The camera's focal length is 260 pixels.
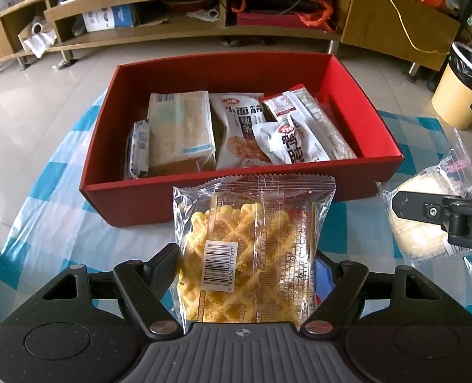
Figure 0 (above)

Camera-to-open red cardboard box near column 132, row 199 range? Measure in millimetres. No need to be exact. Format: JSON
{"answer_mm": 200}

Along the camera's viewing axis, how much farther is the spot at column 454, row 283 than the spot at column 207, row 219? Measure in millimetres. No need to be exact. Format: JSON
{"answer_mm": 67}

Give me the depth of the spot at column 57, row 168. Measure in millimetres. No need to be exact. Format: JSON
{"answer_mm": 277}

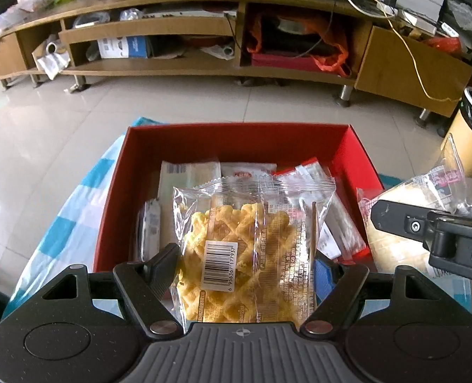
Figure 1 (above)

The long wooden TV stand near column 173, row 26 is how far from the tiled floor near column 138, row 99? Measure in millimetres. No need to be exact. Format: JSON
{"answer_mm": 327}

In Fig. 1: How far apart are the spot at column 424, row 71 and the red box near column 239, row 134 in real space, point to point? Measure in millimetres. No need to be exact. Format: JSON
{"answer_mm": 756}

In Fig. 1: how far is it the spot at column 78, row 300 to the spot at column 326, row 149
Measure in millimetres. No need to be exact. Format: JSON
{"answer_mm": 337}

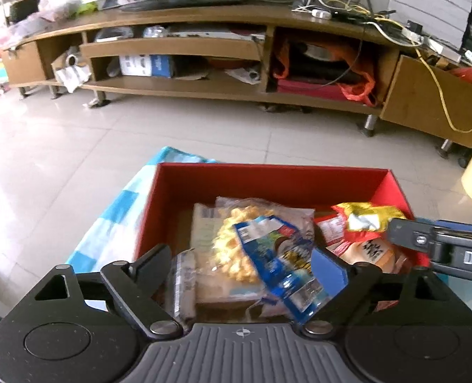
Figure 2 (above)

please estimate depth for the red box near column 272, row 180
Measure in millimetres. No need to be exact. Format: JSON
{"answer_mm": 296}

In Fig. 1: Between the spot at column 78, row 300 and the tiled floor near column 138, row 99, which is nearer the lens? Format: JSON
{"answer": "spot at column 78, row 300"}

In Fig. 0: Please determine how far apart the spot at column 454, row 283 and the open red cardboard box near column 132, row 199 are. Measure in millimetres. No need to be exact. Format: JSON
{"answer_mm": 346}

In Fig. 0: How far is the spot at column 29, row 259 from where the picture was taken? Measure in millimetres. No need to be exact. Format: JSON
{"answer_mm": 215}

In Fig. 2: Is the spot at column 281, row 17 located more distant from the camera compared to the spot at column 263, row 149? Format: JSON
{"answer": false}

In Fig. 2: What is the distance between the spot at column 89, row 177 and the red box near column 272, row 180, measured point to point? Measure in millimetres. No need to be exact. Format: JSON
{"answer_mm": 664}

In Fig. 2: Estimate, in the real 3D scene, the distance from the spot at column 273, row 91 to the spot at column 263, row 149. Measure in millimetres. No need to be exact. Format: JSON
{"answer_mm": 203}

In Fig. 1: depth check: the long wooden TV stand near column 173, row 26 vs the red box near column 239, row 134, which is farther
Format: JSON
{"answer": "long wooden TV stand"}

